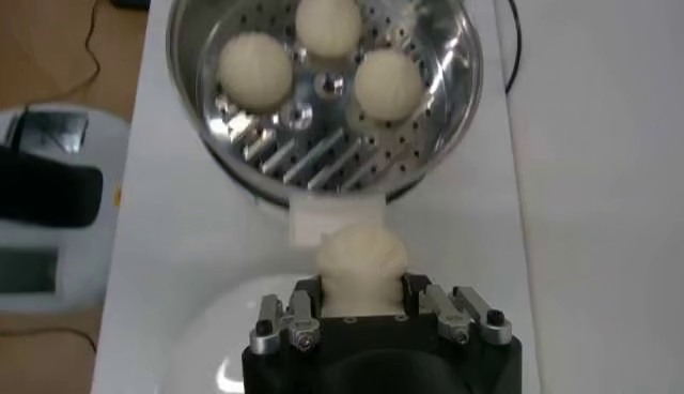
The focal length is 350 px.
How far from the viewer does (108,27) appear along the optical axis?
1292 mm

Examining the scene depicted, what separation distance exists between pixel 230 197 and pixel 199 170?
0.059 metres

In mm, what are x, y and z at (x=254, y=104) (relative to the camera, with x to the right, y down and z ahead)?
(-93, -103, 364)

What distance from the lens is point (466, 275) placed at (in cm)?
53.1

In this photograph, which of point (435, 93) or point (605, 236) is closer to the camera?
point (435, 93)

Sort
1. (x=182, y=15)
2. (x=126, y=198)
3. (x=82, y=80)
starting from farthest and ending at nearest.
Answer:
(x=82, y=80) > (x=126, y=198) > (x=182, y=15)

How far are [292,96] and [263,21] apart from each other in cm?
10.0

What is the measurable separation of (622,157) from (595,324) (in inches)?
11.18

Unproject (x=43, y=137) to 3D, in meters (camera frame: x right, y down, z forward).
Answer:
(-0.847, -0.185, 0.978)

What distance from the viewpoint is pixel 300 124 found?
38.1 centimetres

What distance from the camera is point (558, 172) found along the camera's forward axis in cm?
56.3

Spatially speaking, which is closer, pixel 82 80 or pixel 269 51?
pixel 269 51

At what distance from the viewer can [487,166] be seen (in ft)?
1.904

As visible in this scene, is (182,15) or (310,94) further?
(310,94)

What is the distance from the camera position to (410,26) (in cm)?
42.0

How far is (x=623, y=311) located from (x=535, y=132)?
11.95 inches

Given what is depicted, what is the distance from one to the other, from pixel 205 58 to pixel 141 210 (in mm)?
231

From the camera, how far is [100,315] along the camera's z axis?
1.030 m

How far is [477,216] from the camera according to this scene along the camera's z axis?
1.827 ft

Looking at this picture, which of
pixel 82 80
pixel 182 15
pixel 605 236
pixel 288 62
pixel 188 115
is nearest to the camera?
pixel 188 115

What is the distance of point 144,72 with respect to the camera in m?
0.524

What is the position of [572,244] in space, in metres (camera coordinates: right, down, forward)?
(0.353, 0.063, 0.542)

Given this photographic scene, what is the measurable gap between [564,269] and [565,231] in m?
0.059
